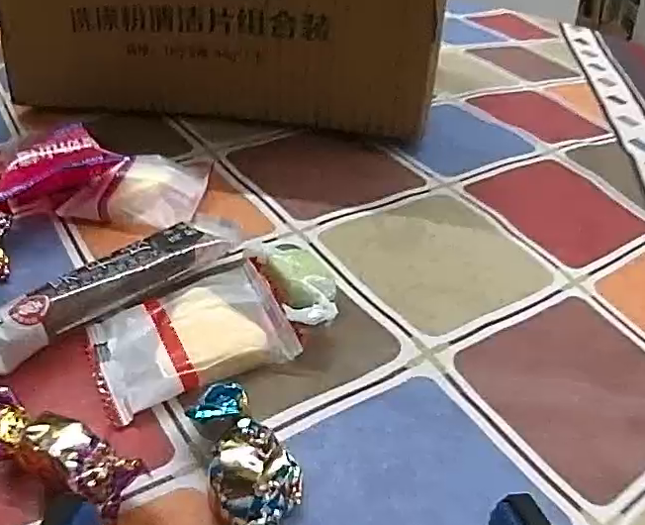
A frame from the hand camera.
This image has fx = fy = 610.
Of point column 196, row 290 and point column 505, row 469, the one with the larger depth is point column 196, row 290.
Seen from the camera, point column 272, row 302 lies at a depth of 7.5 in.
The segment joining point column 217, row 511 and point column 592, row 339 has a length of 5.4 in.
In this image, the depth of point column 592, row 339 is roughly 7.7 in.
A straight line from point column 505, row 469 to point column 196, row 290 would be 4.3 in long.
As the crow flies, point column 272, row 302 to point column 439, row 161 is 5.3 in.
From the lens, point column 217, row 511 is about 5.6 in away.
